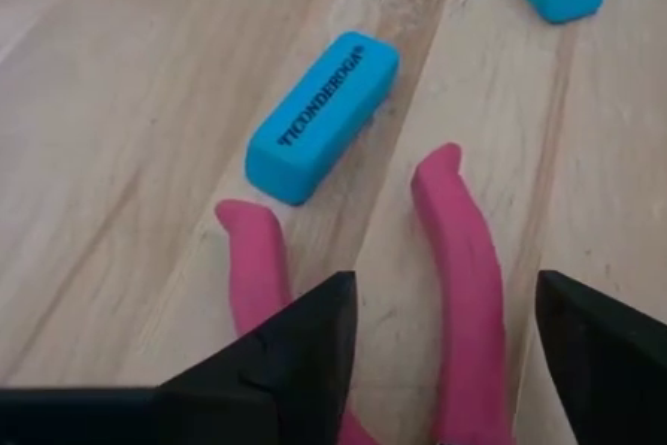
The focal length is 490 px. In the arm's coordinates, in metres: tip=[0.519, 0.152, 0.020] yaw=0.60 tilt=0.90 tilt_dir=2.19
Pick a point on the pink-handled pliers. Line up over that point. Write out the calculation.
Pink-handled pliers: at (460, 287)
Spot straight below the gripper: (445, 289)
Gap right in the image ~ 0.003 m
Gap up in the image ~ -0.001 m
Image right, in the arm's axes = (cos(yaw), sin(yaw)) = (cos(0.60), sin(0.60)) = (0.825, 0.565)
Image up, in the arm's axes = (-sin(yaw), cos(yaw)) = (-0.565, 0.825)
Move = gap right * image right + gap up * image up = 0.003 * (0.825, 0.565) + (-0.001) * (-0.565, 0.825) = (0.003, 0.001) m
Goal = tip + move = (0.519, 0.152) + (0.003, 0.001) = (0.522, 0.153) m
Distance to move = sqrt(0.003**2 + 0.001**2) = 0.003 m
Lined up to begin with (within 0.02 m)? 0.003 < 0.02, so yes
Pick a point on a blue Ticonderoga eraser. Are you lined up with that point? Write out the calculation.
Blue Ticonderoga eraser: at (324, 115)
Spot straight below the gripper: (445, 289)
Gap right in the image ~ -0.030 m
Gap up in the image ~ 0.047 m
Image right, in the arm's axes = (cos(yaw), sin(yaw)) = (cos(0.60), sin(0.60)) = (0.825, 0.565)
Image up, in the arm's axes = (-sin(yaw), cos(yaw)) = (-0.565, 0.825)
Move = gap right * image right + gap up * image up = -0.030 * (0.825, 0.565) + 0.047 * (-0.565, 0.825) = (-0.051, 0.022) m
Goal = tip + move = (0.519, 0.152) + (-0.051, 0.022) = (0.468, 0.174) m
Distance to move = sqrt((-0.051)**2 + 0.022**2) = 0.056 m
Lined up (within 0.02 m)? 0.056 >= 0.02, so no
